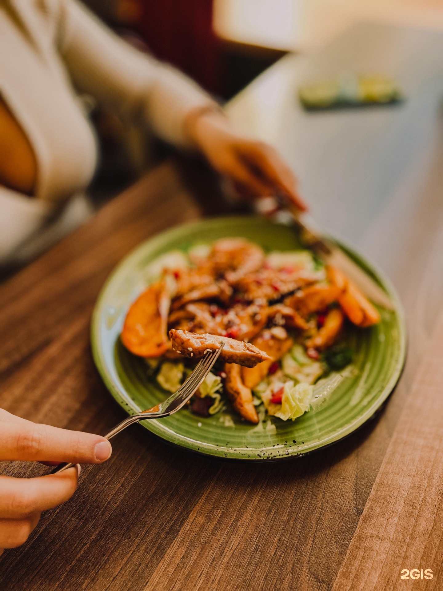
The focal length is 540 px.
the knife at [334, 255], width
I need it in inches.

0.7 inches

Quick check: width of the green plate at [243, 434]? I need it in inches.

9.2 inches

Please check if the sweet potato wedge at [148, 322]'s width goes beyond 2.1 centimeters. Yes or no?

Yes

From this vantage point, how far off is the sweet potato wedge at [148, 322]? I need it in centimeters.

44.6 centimeters

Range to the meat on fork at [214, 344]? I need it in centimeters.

37.8 centimeters

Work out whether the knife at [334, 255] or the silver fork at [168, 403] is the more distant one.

The knife

